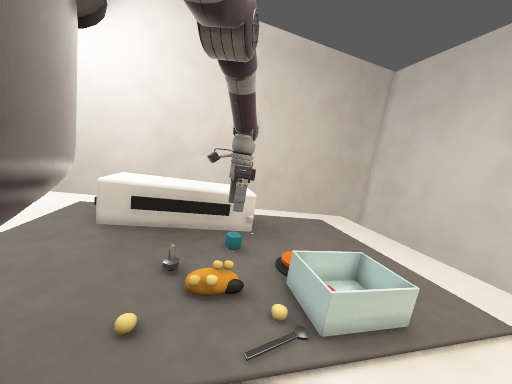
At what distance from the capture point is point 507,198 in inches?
58.26

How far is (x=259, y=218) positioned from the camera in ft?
3.515

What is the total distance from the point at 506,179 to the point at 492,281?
0.789 meters

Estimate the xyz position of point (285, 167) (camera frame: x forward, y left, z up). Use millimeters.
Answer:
(2353, -354, 294)

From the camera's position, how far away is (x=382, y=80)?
247.2 cm

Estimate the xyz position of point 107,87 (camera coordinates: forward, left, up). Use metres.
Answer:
(1.758, 1.332, 0.937)

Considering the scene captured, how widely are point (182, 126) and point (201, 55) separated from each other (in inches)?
27.60

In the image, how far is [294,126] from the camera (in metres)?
2.284

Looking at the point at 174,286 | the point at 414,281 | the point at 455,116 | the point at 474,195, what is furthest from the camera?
the point at 455,116

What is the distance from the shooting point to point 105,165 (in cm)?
186.7

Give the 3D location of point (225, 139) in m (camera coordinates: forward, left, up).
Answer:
(2.110, 0.328, 0.565)

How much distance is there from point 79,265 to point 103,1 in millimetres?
571

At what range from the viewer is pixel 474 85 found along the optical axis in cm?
173.4

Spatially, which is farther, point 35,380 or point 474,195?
point 474,195

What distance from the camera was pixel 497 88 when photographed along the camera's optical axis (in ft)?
5.229

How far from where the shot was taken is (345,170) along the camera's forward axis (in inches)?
101.69

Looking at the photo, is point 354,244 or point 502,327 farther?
point 354,244

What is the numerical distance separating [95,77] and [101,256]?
196.7 centimetres

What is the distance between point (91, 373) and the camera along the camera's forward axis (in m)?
0.255

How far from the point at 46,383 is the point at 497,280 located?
2.466 meters

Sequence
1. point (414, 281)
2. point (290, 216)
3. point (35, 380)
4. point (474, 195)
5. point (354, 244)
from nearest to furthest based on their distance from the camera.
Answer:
point (35, 380) < point (414, 281) < point (354, 244) < point (290, 216) < point (474, 195)

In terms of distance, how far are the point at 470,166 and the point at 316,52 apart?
1.852m

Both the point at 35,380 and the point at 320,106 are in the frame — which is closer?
the point at 35,380
